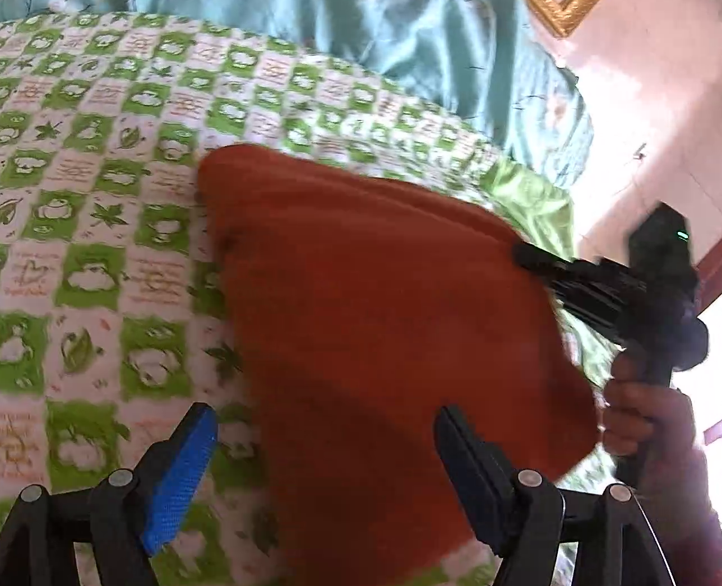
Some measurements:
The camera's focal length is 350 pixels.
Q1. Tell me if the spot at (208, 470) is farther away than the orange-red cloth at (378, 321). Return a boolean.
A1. False

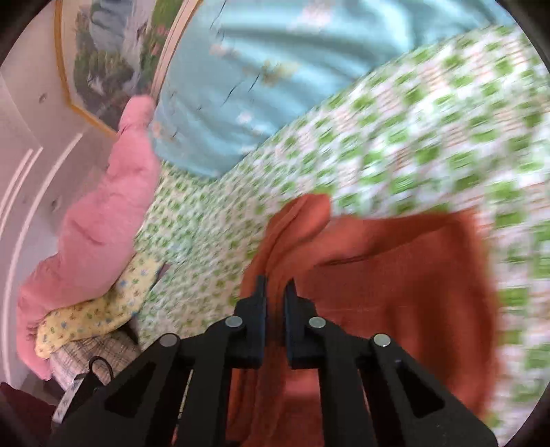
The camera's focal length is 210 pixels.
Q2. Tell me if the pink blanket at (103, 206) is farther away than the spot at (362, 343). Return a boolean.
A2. True

